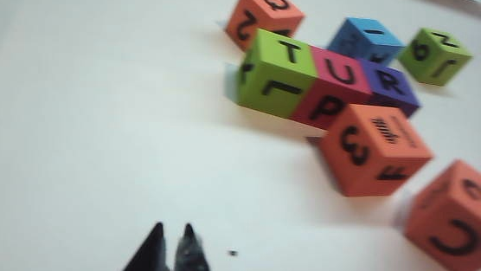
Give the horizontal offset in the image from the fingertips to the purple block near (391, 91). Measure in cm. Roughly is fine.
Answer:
Right by 16 cm.
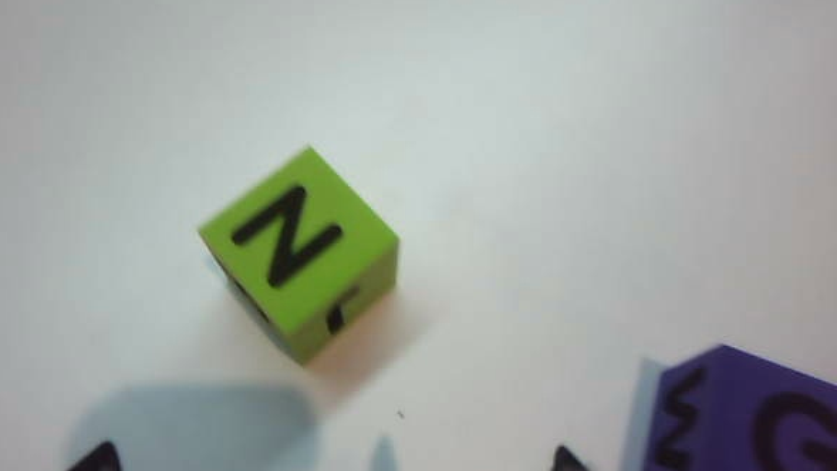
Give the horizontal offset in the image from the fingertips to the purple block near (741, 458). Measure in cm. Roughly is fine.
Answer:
Right by 11 cm.
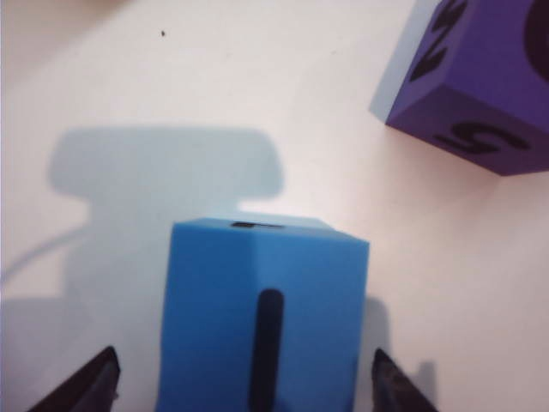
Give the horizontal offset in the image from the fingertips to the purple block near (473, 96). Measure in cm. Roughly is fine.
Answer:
Right by 6 cm.
